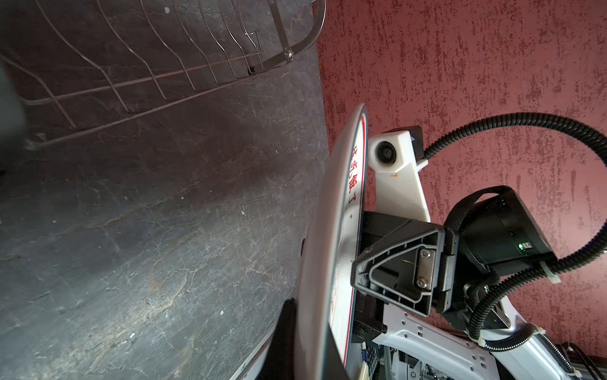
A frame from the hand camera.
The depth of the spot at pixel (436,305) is 6.8 inches.
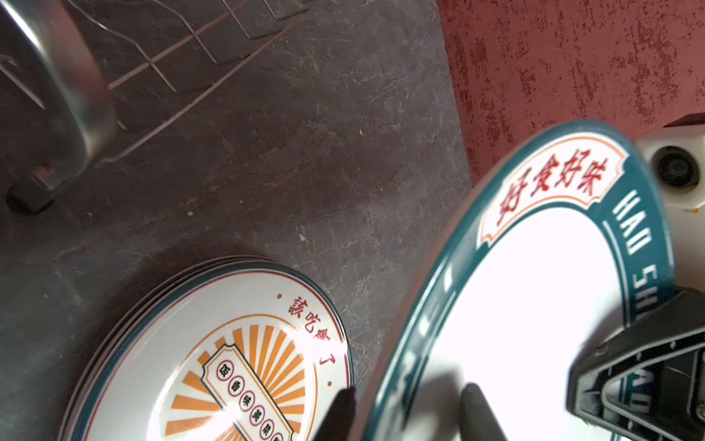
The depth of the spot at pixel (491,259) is 3.6 inches.
